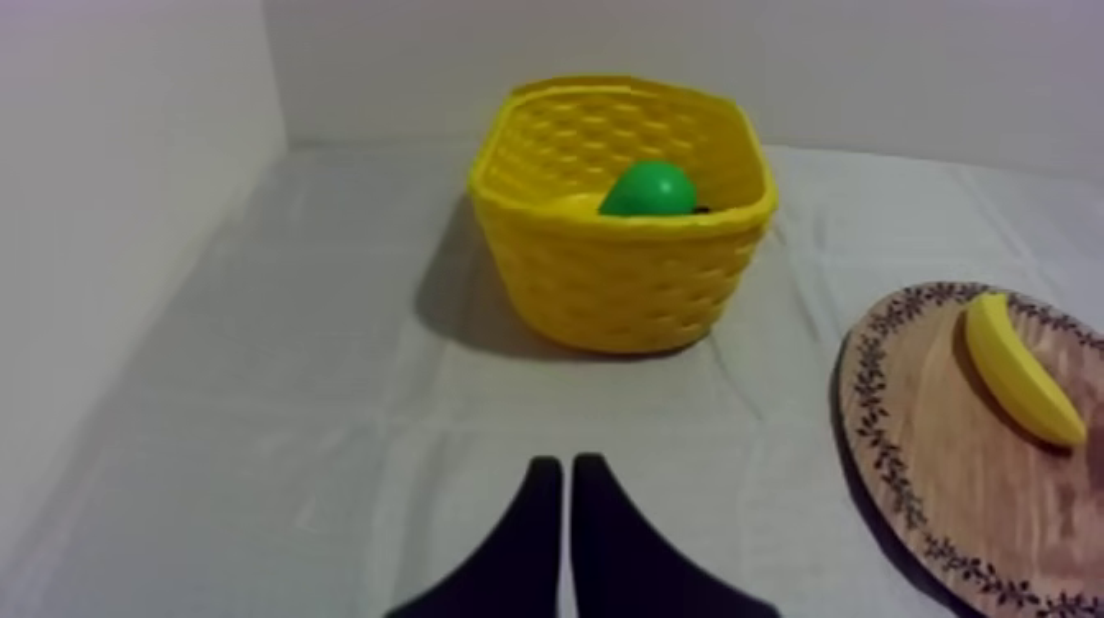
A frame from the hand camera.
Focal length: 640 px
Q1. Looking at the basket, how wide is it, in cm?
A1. About 17.6 centimeters, judging by the image.

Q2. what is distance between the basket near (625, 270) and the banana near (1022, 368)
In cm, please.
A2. I get 27.9 centimeters.

